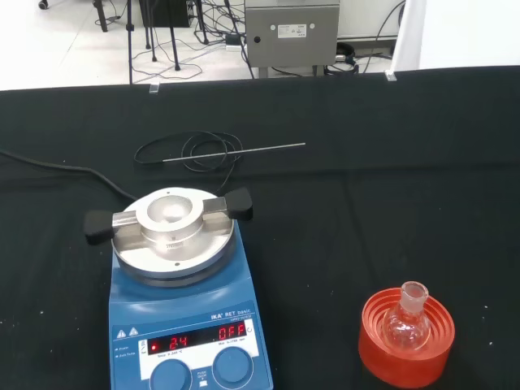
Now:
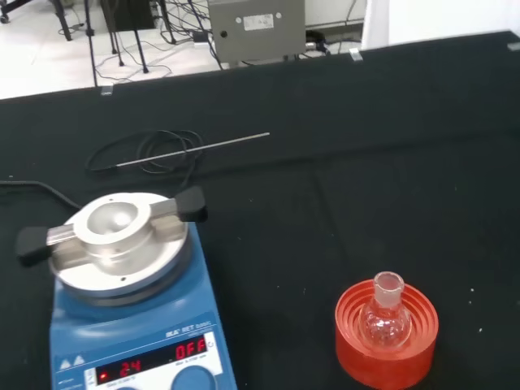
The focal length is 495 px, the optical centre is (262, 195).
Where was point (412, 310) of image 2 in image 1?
[431, 319]
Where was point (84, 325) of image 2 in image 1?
[138, 301]
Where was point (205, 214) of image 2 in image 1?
[250, 214]
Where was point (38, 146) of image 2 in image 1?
[90, 136]
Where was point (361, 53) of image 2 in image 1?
[395, 74]
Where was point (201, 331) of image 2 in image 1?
[242, 317]
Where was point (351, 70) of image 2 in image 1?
[383, 91]
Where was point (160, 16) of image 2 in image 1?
[195, 16]
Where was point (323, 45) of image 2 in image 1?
[352, 59]
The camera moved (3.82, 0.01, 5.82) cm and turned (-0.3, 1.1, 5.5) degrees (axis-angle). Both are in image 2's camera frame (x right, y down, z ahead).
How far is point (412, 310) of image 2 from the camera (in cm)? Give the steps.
Match in image 1: (431, 319)
Lens distortion: small
Without the rotation = (431, 319) rotated by (0.3, -1.1, -5.5) degrees = (431, 299)
Shift in x = 431 - 412 = 19 px
Pixels from centre = 431 - 262 = 169 px
Depth = (focal length · move right - pixels from centre · move ahead) / shift = (495 · 3.82 - 169 · 5.82) / 19 = (1890.9 - 983.58) / 19 = 907.32 / 19 = 47.8 cm
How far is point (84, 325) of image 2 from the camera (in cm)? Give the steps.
Match in image 1: (138, 301)
Lens distortion: small
Without the rotation = (138, 301) rotated by (0.3, -1.1, -5.5) degrees = (139, 311)
Shift in x = 139 - 84 = 55 px
Pixels from centre = 139 - 262 = -123 px
Depth = (focal length · move right - pixels from centre · move ahead) / shift = (495 · 3.82 - (-123) · 5.82) / 55 = (1890.9 - (-715.86)) / 55 = 2606.76 / 55 = 47.4 cm
